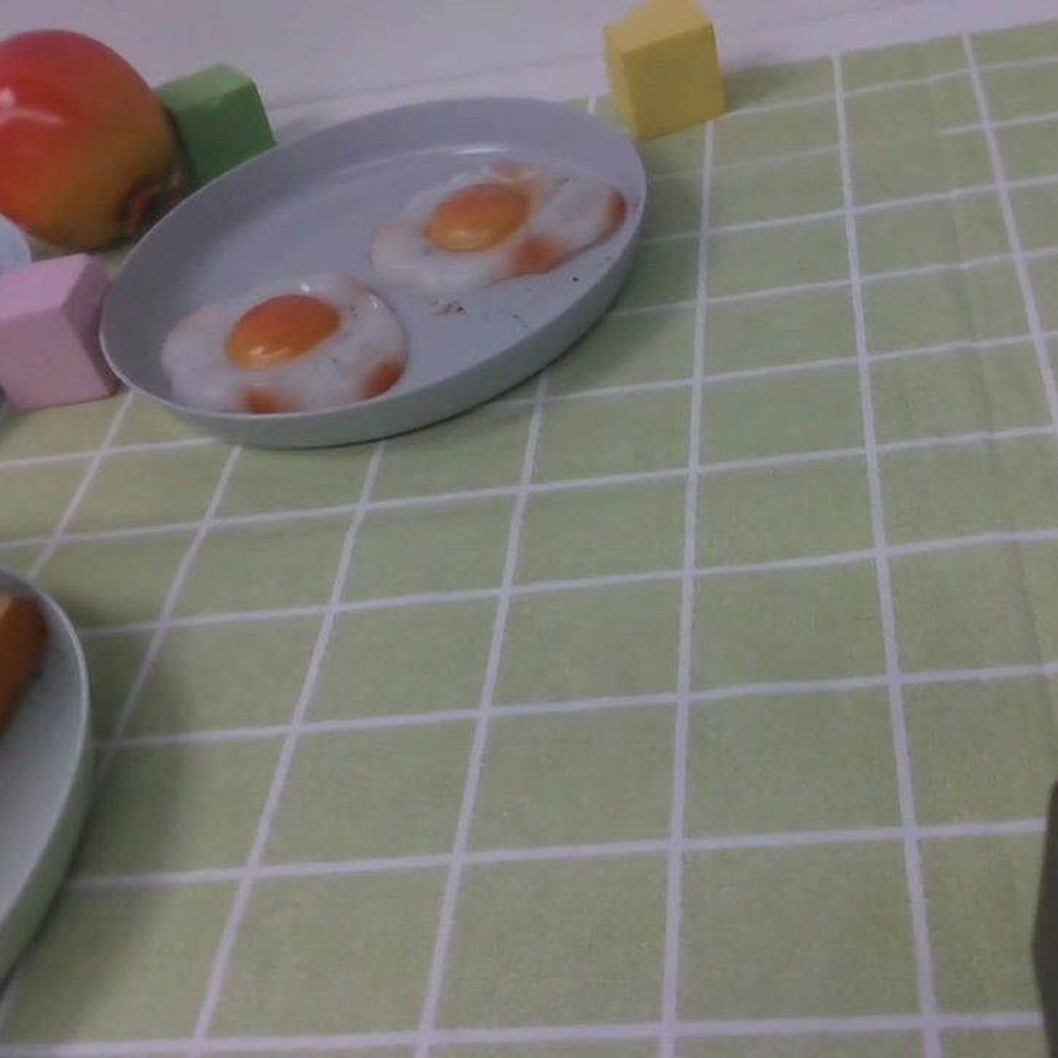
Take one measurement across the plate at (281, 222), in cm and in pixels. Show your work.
Physical size ≈ 18.4 cm
Opposite edges: (111, 365), (645, 187)
Apparent size = √((645 - 111)² + (365 - 187)²) = 563 px
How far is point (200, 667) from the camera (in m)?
0.345
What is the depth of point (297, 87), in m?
0.590
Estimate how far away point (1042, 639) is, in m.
0.296
